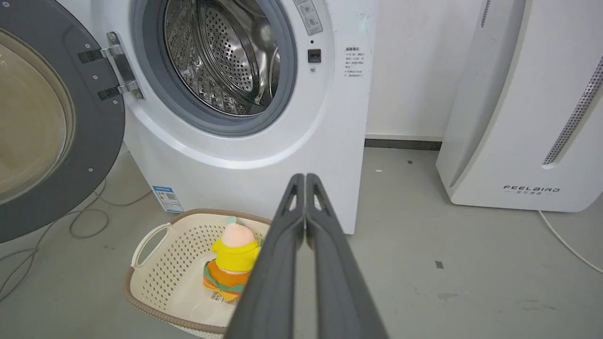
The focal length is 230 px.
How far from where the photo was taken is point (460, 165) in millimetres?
667

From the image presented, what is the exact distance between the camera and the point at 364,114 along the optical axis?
0.422 meters

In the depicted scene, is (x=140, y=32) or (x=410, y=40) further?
(x=410, y=40)

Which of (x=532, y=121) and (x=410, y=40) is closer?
(x=532, y=121)

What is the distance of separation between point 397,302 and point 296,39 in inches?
22.84

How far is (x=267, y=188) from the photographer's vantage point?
0.587 metres

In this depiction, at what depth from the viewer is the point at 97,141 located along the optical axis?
0.467 meters

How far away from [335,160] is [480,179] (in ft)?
1.478

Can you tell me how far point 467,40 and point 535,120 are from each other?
361 millimetres

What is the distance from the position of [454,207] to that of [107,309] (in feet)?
3.271

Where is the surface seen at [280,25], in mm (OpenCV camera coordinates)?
(-33, -234, 380)

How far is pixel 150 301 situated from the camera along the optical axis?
0.467 meters

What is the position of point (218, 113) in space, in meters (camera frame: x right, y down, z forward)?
(-0.207, -0.135, 0.586)

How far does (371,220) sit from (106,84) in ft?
2.414

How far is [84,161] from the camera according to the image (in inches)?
18.01

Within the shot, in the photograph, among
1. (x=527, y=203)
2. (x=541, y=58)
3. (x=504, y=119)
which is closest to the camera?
(x=541, y=58)

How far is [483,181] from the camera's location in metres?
0.633

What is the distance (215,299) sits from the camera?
1.754 ft

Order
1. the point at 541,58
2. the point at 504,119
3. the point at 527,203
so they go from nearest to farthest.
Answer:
the point at 541,58 < the point at 504,119 < the point at 527,203

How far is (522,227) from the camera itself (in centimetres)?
63.5

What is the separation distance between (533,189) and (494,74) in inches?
13.96

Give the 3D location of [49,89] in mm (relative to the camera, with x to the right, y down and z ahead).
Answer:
(-438, -135, 382)
